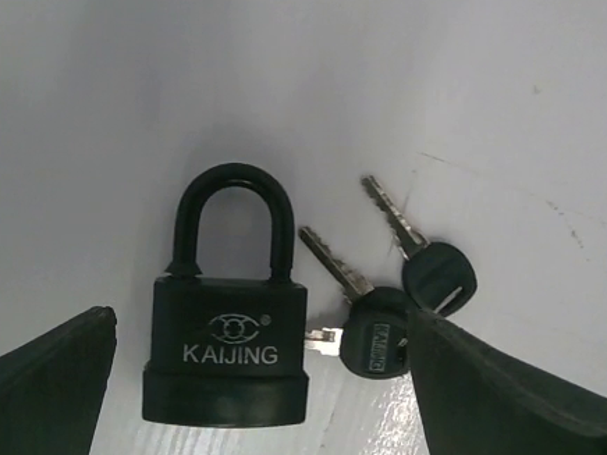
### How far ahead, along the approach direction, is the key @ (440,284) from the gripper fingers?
about 0.041m

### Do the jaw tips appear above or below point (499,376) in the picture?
above

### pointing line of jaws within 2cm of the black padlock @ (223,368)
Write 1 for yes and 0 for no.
0

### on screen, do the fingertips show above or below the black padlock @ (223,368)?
above

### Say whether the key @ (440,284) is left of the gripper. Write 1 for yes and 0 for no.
0

